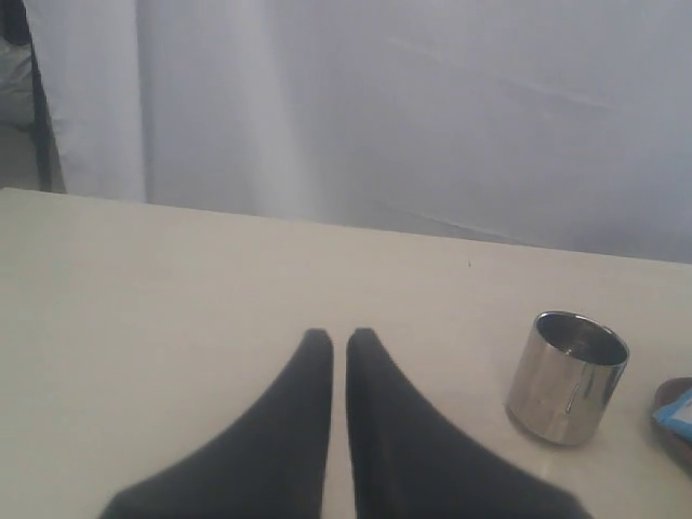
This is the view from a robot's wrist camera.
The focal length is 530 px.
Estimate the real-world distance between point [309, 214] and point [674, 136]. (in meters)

The distance is about 0.631 m.

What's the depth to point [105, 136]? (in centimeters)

Around 86.8 cm.

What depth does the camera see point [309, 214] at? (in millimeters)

Somewhere near 928 mm.

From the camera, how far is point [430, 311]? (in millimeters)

Roughly 557 mm from the viewpoint.

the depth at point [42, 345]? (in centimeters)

Close to 43.2 cm.

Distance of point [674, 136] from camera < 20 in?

nope

